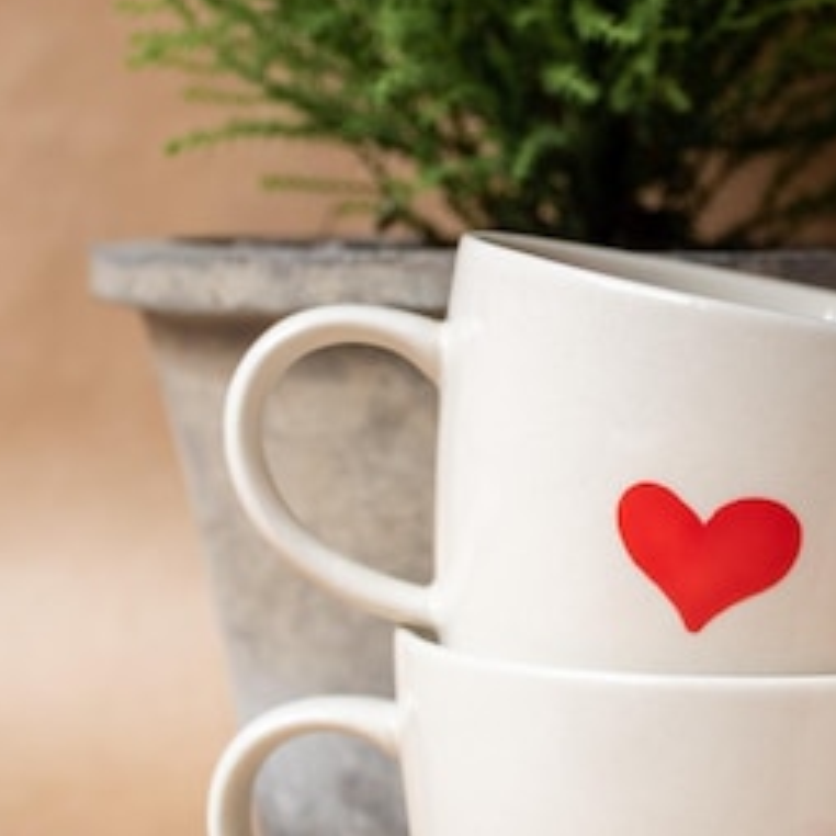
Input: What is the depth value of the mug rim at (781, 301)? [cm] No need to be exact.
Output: approximately 60 centimetres
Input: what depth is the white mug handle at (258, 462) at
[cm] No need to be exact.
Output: approximately 57 centimetres
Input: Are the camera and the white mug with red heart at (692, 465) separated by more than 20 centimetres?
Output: yep
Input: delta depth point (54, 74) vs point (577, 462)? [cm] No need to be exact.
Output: approximately 33 centimetres
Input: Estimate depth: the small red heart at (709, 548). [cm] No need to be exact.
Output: approximately 52 centimetres
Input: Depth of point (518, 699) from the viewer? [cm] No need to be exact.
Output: approximately 53 centimetres
